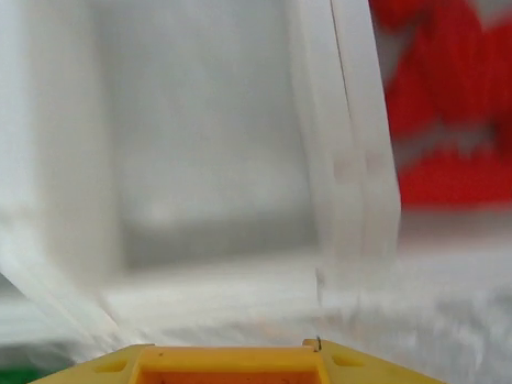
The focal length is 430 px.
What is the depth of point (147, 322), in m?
0.188
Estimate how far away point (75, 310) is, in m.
0.177
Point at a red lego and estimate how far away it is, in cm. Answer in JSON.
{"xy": [447, 179], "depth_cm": 17.4}
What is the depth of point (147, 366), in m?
0.076
